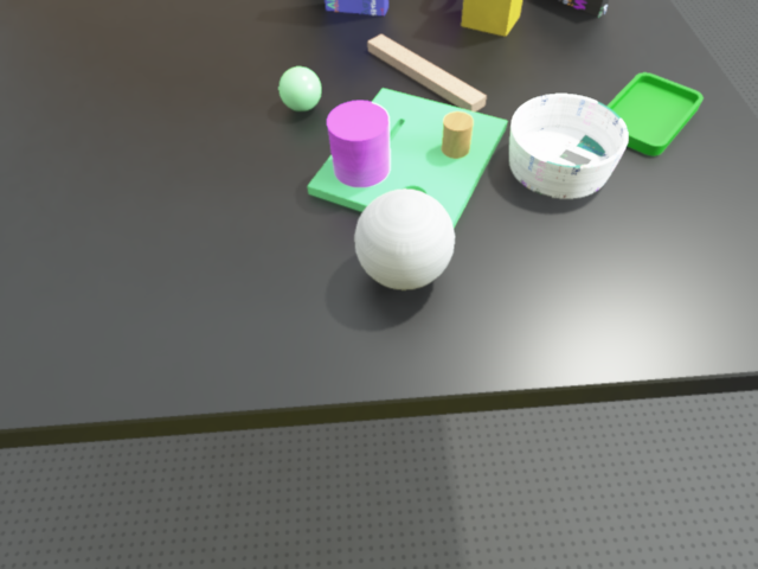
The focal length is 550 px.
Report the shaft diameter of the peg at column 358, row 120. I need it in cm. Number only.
4.9
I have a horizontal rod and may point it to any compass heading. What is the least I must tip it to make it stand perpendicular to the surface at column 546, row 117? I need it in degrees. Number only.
7
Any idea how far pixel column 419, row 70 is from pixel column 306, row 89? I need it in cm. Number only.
12.2
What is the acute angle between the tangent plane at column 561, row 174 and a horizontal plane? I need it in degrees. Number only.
86
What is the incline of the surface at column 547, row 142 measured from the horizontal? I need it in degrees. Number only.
0
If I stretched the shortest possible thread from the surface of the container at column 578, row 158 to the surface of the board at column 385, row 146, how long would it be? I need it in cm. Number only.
1.3
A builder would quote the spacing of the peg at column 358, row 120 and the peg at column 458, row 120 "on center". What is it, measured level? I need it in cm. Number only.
8.5
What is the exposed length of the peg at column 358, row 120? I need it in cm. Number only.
5.0
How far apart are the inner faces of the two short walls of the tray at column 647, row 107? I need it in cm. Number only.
9.1
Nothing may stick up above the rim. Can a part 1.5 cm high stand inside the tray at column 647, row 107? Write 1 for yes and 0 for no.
0
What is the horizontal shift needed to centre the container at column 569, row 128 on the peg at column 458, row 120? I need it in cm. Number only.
9.1
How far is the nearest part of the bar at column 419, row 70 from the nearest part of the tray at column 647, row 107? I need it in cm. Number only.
10.4
